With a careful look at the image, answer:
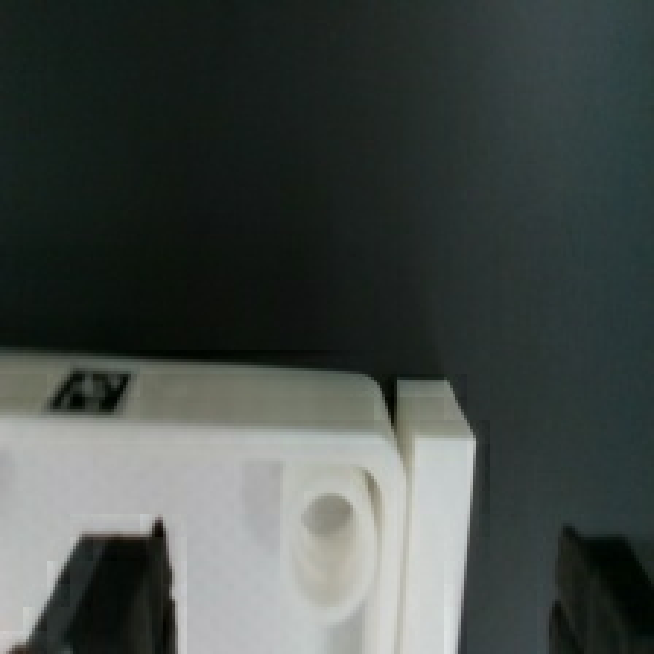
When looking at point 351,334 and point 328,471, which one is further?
point 351,334

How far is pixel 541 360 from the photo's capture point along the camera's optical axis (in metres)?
0.19

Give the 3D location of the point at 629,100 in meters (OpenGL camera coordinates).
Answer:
(0.110, 0.046, -0.171)

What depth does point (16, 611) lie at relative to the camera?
18.3cm

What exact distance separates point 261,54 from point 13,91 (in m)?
0.08

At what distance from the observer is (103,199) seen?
161 millimetres

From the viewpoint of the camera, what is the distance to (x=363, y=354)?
17.9cm

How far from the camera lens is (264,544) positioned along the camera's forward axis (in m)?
0.19

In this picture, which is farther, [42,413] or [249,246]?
[249,246]

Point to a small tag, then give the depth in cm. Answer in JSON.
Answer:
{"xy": [97, 389], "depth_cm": 15.5}

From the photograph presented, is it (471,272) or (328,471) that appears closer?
(328,471)

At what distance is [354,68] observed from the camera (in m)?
0.16

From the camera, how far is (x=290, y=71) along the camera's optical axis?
15.9 centimetres

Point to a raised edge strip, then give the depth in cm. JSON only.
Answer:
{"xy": [433, 512], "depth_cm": 16.3}

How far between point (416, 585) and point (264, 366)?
2.84 inches

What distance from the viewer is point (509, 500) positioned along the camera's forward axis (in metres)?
0.20

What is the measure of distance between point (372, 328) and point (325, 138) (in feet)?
0.14

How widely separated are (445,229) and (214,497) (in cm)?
10.7

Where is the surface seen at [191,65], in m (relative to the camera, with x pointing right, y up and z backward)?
(-0.048, 0.049, -0.156)
